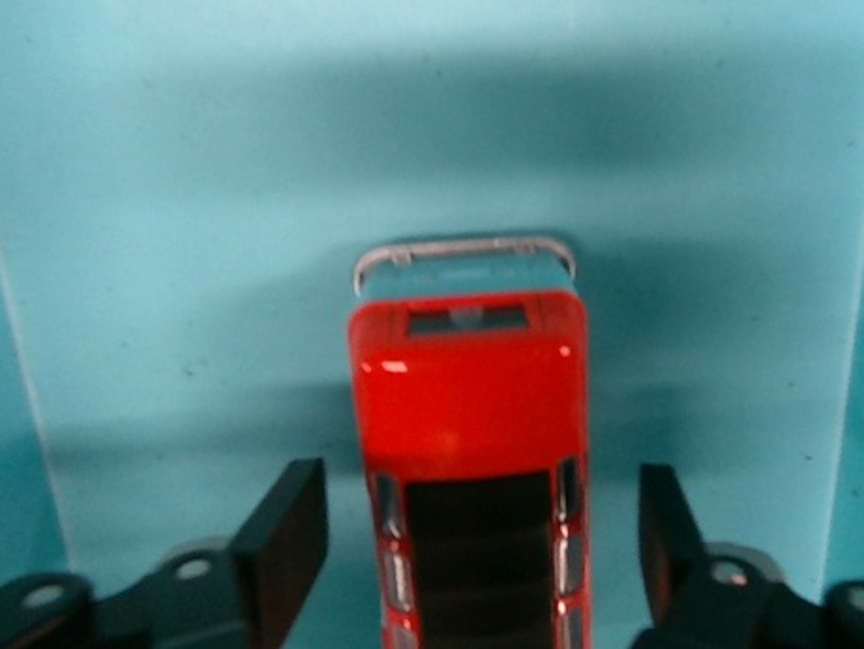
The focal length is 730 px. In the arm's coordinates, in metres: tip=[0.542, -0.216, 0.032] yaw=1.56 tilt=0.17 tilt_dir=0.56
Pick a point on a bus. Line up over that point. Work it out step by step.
Bus: pixel (473, 475)
Spot straight below the gripper: (487, 497)
Error right in the image ~ -0.003 m
Error up in the image ~ 0.018 m
Image right, in the arm's axes = (cos(yaw), sin(yaw)) = (cos(1.56), sin(1.56)) = (0.011, 1.000)
Image up, in the arm's axes = (-sin(yaw), cos(yaw)) = (-1.000, 0.011)
Move = error right * image right + error up * image up = -0.003 * (0.011, 1.000) + 0.018 * (-1.000, 0.011) = (-0.018, -0.003) m
Goal = tip + move = (0.542, -0.216) + (-0.018, -0.003) = (0.524, -0.219) m
Length of the move = sqrt((-0.018)**2 + (-0.003)**2) = 0.018 m
Lined up to begin with (within 0.02 m)? 0.018 < 0.02, so yes
